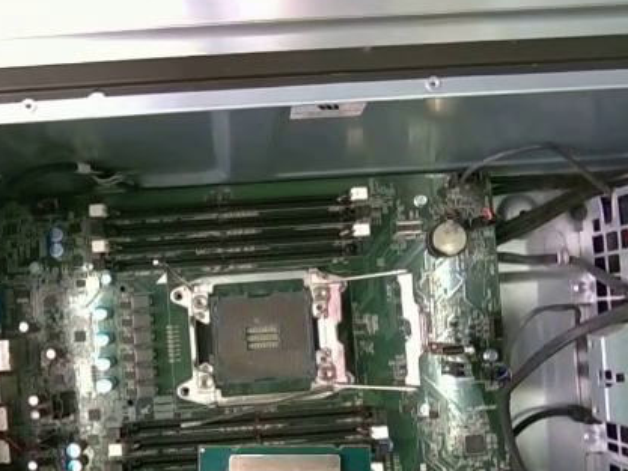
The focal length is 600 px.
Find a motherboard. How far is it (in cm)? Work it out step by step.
Pixel: (179, 322)
Edges: (6, 377), (505, 377)
Apparent size = 505 - 6 = 499 px
True size ≈ 28.1 cm
Distance from the camera = focal length * true size / apparent size = 600 * 28.1 / 499 = 33.8 cm
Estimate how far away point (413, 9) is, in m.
0.200
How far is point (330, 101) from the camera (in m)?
0.203
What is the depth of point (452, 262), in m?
0.354
